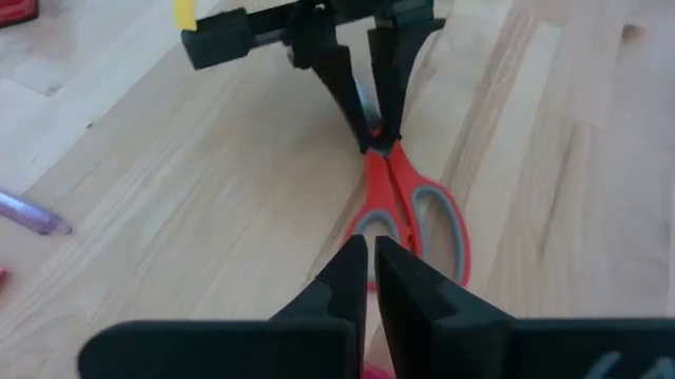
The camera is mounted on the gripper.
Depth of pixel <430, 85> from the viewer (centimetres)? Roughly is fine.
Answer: Somewhere near 26 centimetres.
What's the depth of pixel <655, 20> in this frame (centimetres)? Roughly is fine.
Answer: Roughly 30 centimetres from the viewpoint.
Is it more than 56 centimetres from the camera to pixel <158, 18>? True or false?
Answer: false
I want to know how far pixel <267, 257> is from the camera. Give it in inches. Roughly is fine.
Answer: It's about 8 inches away.
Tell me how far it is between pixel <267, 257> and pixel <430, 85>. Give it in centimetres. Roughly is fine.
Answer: The distance is about 17 centimetres.
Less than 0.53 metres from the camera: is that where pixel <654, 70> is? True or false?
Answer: true
